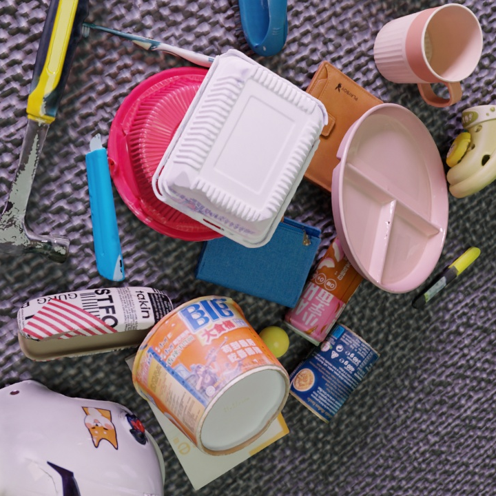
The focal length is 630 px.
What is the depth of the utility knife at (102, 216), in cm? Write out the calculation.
Edge pixels: (93, 137), (114, 281)
True span across the view: about 15.8 cm
Span in the image = sqrt((114 - 93)^2 + (281 - 137)^2) = 146 px
Distance from the camera = focal length * true span / span in the image = 630 * 15.8 / 146 = 68.2 cm
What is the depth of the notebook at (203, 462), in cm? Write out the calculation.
Edge pixels: (162, 430), (289, 430)
True span across the view: about 15.9 cm
Span in the image = 289 - 162 = 127 px
Distance from the camera = focal length * true span / span in the image = 630 * 15.9 / 127 = 78.9 cm
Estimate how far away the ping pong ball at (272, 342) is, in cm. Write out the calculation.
Edge pixels: (265, 327), (285, 354)
True span across the view: about 4.1 cm
Span in the image = sqrt((285 - 265)^2 + (354 - 327)^2) = 34 px
Distance from the camera = focal length * true span / span in the image = 630 * 4.1 / 34 = 76.0 cm
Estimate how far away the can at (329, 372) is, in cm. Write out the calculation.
Edge pixels: (361, 337), (304, 406)
True span across the view: about 11.4 cm
Span in the image = sqrt((361 - 304)^2 + (406 - 337)^2) = 89 px
Distance from the camera = focal length * true span / span in the image = 630 * 11.4 / 89 = 80.7 cm
